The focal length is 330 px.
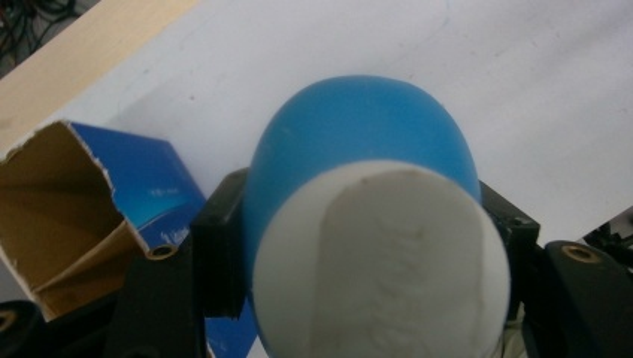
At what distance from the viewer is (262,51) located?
39.7cm

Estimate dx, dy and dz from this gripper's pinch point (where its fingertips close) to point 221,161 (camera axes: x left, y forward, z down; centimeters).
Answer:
(12.9, 29.4, -2.9)

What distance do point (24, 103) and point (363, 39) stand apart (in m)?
0.459

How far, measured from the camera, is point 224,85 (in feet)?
1.321

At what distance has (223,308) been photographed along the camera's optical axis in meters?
0.079

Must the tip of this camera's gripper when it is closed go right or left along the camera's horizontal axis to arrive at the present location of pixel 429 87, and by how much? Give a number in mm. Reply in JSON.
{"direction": "right", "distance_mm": 124}

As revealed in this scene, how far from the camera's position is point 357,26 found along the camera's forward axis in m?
0.387

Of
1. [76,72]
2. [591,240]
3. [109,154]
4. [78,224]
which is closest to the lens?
[109,154]

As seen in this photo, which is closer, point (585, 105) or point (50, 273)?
point (50, 273)

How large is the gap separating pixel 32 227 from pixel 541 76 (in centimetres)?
54.9

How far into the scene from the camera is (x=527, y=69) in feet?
1.235

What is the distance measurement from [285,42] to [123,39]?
8.56 inches

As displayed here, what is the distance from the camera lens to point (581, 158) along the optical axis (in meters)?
0.377

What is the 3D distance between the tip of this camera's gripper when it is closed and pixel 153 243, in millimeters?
210

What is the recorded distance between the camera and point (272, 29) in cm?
39.5

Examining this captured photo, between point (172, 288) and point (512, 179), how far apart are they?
16.26 inches

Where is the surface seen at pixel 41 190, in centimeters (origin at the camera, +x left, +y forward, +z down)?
(27.0, 31.4, 1.1)

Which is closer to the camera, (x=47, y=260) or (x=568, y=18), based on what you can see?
(x=47, y=260)

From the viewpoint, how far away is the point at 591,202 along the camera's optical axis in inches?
14.89

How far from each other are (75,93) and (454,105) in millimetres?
487

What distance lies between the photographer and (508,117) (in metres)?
0.380

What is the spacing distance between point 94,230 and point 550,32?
1.836ft

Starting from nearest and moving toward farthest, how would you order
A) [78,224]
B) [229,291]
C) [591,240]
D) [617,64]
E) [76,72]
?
[229,291]
[78,224]
[617,64]
[76,72]
[591,240]

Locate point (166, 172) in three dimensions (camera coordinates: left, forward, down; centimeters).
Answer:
(16.6, 35.7, -0.8)

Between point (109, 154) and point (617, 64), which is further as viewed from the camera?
point (617, 64)

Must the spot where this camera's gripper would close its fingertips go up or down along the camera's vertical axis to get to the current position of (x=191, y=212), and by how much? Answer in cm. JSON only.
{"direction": "down", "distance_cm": 2.9}

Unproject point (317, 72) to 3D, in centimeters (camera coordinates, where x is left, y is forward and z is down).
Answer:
(0.0, 39.3, -13.0)
